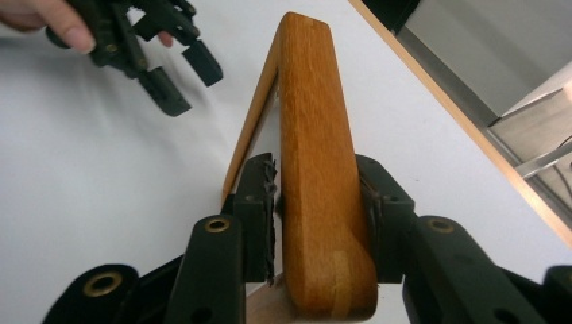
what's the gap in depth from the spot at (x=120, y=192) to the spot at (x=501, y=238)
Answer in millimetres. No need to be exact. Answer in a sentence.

It's 72 mm deeper.

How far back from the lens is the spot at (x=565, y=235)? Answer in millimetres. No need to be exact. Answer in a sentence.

It's roughly 338 mm from the lens.

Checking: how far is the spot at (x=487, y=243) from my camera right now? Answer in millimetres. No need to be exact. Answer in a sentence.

The camera is 300 mm from the spot at (x=487, y=243).

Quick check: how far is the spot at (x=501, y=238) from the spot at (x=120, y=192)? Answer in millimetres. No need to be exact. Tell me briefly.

373 mm

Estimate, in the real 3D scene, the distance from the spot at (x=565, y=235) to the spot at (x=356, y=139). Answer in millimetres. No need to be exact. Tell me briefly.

268 mm

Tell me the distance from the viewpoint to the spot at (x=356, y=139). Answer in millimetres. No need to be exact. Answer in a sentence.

I'd estimate 334 mm.

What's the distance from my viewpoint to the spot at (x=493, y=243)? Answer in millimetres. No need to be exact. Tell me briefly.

Close to 302 mm.

